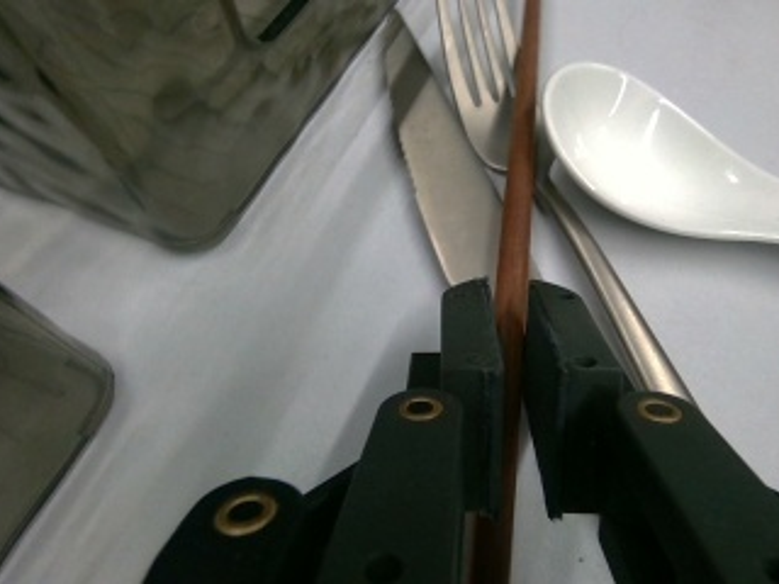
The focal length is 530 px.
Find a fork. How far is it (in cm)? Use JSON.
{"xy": [480, 54], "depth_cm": 16.4}
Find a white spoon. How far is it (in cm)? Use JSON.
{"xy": [648, 164], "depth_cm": 13.0}
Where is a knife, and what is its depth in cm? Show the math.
Location: (458, 200)
Opposite edges: (405, 158), (465, 138)
Span in pixels = √((465 - 405)² + (158 - 138)²) = 63 px
Actual span ≈ 1.7 cm
Depth = focal length × actual span / span in pixels = 530 × 1.7 / 63 = 14.3 cm
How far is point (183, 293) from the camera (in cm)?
12.0
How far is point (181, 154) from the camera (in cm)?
10.4
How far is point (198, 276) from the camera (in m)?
0.122
